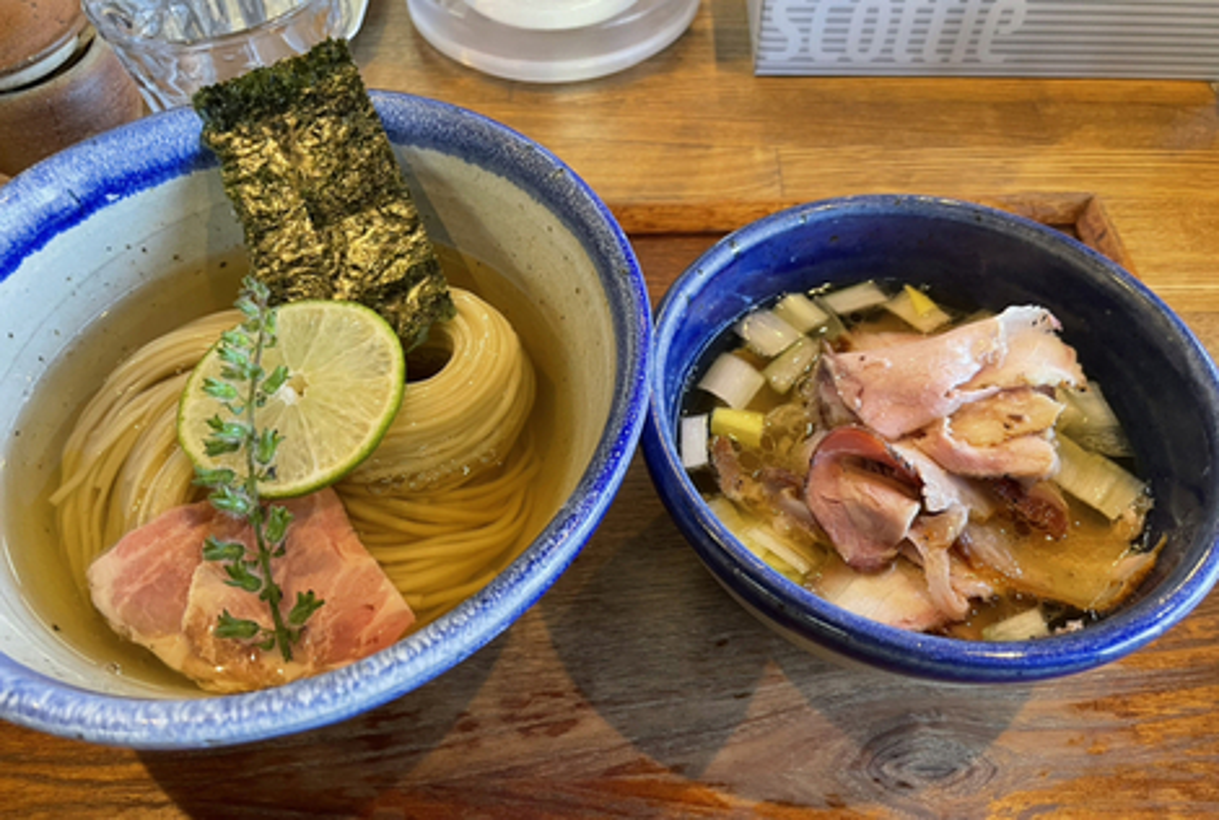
Question: Depth to the seared pork slice at pixel (198, 592), please. I need it in inches.
Answer: 11.0 inches

Question: longest dimension the thyme sprig at pixel (245, 483)
I need it in inches.
Answer: 3.4 inches

Question: What would the seared pork slice at pixel (198, 592) measure tip to tip (inches)?
Answer: 3.0 inches

Question: Not the length, the width: how wide is the white leek at pixel (1095, 481) (inches)?
Answer: 0.5 inches

